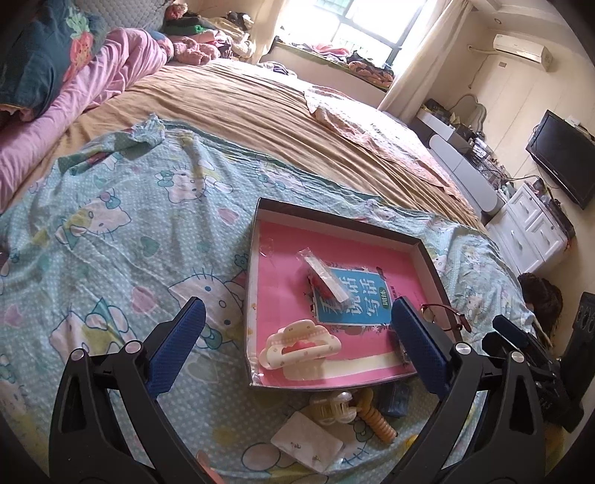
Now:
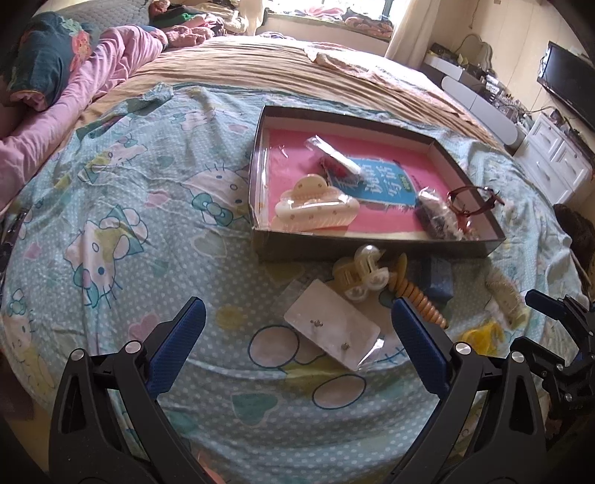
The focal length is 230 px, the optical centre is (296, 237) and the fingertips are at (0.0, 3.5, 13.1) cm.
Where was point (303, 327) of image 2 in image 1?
[285, 447]
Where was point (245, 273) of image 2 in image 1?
[235, 399]
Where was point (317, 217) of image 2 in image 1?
[302, 360]
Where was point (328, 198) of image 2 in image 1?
[315, 339]
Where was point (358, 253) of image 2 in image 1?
[334, 396]
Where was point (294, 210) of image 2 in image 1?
[284, 357]
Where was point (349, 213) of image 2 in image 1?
[331, 353]
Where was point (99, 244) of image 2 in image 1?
[89, 346]
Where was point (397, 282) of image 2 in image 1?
[361, 409]
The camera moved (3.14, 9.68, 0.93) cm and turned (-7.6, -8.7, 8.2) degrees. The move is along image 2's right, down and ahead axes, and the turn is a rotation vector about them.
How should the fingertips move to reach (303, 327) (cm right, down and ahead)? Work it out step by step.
In image 1: (285, 447)
Lens distortion: too large to triangulate
Depth: about 14.2 cm
Right of the camera: about 0.4 cm
Down from the camera: about 5.8 cm
Offset = (right, down, depth) - fingertips = (0.4, 5.8, 14.2) - (0.0, 3.5, 13.1) = (0.4, 2.3, 1.1) cm
Between the fingers? no
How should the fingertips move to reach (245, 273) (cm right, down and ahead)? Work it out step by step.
In image 1: (235, 399)
Lens distortion: too large to triangulate
Depth: about 17.2 cm
Right of the camera: about -4.0 cm
Down from the camera: about 2.7 cm
Offset = (right, down, depth) - fingertips = (-4.0, 2.7, 17.2) - (0.0, 3.5, 13.1) = (-4.0, -0.8, 4.1) cm
Between the fingers? no
